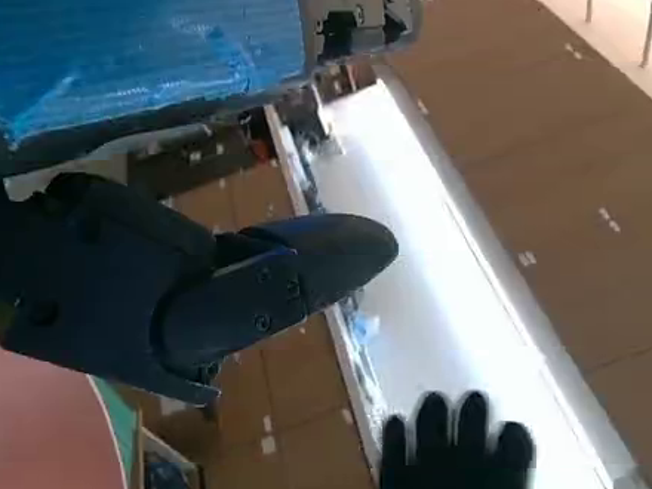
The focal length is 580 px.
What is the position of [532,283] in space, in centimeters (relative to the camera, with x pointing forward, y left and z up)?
(202.6, -71.5, -13.5)

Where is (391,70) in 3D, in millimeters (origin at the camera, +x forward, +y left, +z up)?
(3210, -369, 976)

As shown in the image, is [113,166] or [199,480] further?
[113,166]

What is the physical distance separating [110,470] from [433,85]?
109.90 inches

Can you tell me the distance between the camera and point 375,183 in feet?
9.642

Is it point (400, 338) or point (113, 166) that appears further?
point (113, 166)

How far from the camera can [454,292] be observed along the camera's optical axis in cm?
232.1

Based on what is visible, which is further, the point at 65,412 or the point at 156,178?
the point at 156,178

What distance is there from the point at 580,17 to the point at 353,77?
1.402m

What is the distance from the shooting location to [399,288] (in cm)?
244.5

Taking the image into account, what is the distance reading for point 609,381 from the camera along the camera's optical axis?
173.9 cm

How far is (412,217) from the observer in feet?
8.764

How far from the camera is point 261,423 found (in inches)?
79.16

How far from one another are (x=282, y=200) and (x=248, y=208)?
0.162 meters

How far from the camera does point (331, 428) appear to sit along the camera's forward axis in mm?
1938

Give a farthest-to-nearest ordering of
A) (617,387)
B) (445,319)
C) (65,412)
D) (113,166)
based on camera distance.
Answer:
(113,166) > (445,319) > (617,387) > (65,412)

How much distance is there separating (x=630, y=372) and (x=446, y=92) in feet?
5.248

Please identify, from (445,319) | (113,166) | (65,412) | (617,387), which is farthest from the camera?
(113,166)

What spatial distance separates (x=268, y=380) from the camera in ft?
6.917

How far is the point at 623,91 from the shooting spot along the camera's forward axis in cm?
246.0

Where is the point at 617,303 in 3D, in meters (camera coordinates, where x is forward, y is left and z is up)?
(1.881, -0.936, -0.187)

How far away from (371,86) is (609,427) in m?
2.484

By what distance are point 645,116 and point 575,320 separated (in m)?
1.013
